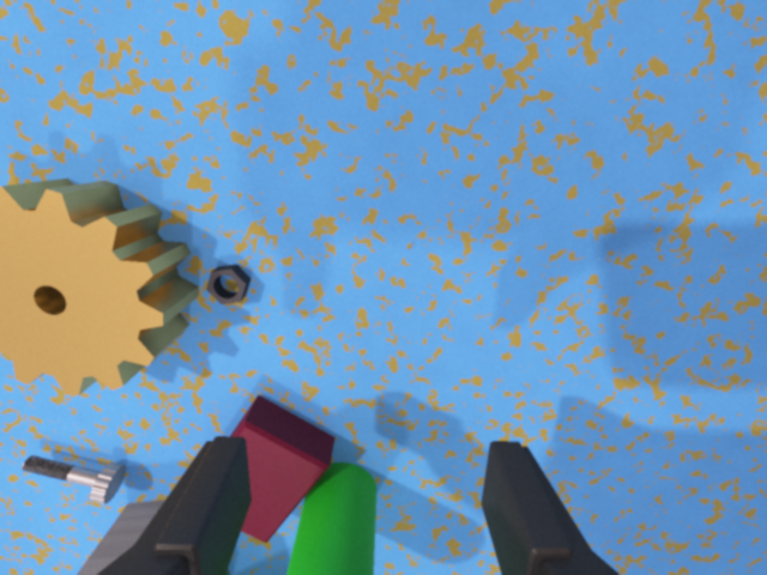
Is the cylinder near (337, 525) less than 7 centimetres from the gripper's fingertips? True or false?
True
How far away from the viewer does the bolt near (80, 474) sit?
Somewhere near 13.2 centimetres.
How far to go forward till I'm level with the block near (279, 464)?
2.9 centimetres in the pointing direction.
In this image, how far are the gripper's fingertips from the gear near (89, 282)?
Distance is 7.7 centimetres.
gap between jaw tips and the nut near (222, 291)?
6.4 centimetres, roughly.
